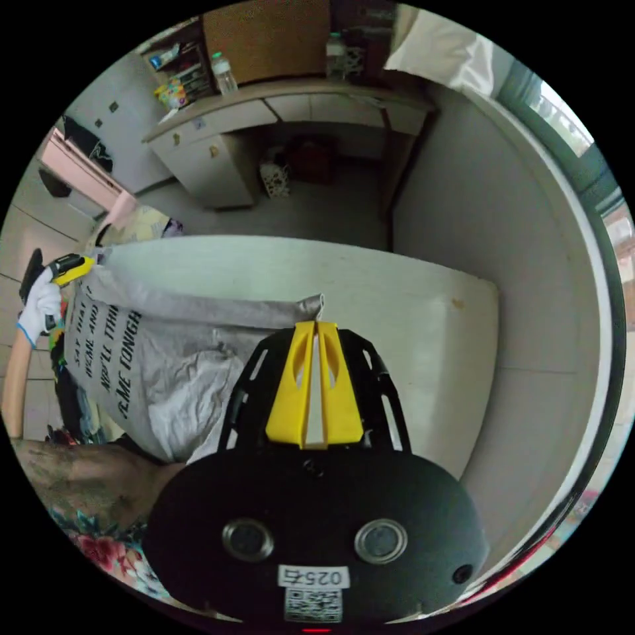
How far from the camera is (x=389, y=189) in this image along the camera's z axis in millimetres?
833

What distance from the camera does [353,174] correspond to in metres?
1.052

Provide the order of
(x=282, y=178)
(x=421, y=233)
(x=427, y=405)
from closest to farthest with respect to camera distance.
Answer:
(x=427, y=405) → (x=421, y=233) → (x=282, y=178)

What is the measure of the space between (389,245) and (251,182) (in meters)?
0.897

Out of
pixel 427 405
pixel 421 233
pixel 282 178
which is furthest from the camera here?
pixel 282 178

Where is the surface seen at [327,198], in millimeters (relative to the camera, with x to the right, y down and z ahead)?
(63, -814, 1032)

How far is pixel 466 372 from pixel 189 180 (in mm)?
1354

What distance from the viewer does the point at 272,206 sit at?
1.031 metres

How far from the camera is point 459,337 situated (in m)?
0.196

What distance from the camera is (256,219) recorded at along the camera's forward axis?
3.366 feet

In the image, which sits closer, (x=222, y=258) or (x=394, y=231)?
(x=222, y=258)

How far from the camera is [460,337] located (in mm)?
196

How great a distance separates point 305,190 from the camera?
3.413ft

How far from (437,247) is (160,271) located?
73.3cm

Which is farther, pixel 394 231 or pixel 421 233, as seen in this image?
pixel 394 231

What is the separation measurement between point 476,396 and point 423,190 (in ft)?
2.434

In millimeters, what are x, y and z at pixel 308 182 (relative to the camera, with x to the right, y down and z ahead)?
(-64, -969, 1037)

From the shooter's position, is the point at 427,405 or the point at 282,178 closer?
the point at 427,405

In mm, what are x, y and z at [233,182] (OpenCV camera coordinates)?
(-456, -765, 761)

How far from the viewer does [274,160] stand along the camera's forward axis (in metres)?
0.848

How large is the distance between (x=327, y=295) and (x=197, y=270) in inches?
7.41

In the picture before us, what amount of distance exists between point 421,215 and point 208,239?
0.745 metres

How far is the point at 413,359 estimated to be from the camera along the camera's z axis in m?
0.195
